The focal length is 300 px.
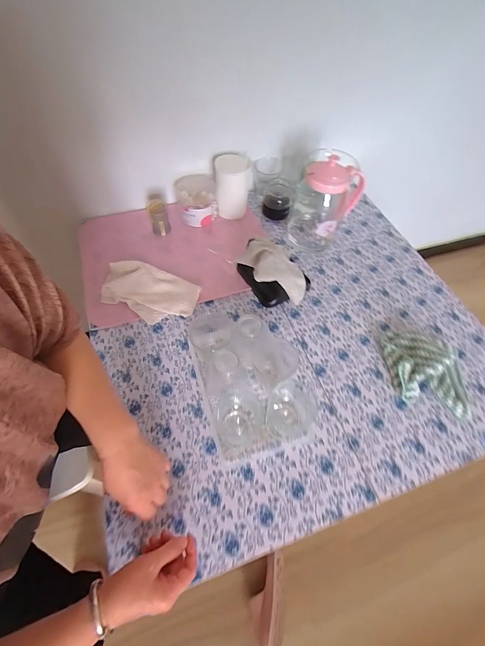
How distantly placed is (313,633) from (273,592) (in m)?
0.15

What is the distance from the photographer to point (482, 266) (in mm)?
1548

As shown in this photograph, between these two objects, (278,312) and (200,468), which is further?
(278,312)

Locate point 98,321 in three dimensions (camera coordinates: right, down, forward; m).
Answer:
(-0.286, -0.004, 0.587)

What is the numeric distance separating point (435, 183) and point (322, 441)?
1132mm

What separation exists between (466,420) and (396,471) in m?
0.17

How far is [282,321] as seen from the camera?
24.21 inches

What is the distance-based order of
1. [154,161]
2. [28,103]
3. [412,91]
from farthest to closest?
1. [412,91]
2. [154,161]
3. [28,103]

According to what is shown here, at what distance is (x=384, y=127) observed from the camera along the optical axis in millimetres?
840

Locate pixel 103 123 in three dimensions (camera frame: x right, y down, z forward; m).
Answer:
(-0.216, -0.310, 0.458)

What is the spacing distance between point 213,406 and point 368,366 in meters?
0.30

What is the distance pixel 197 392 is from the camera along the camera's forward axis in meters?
0.53

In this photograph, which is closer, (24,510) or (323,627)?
(24,510)

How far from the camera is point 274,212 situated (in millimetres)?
752

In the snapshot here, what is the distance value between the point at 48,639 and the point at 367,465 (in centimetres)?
44.2

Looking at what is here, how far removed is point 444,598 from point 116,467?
101.5 centimetres

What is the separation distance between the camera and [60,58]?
347mm

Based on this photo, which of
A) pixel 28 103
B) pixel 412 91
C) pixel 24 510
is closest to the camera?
pixel 24 510

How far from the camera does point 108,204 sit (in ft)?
2.25

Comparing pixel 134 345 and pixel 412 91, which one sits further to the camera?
pixel 412 91

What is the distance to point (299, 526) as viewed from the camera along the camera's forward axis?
1.425 feet

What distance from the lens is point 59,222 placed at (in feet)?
2.29

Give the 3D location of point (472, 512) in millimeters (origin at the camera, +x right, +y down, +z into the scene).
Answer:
(722, 596, 941)
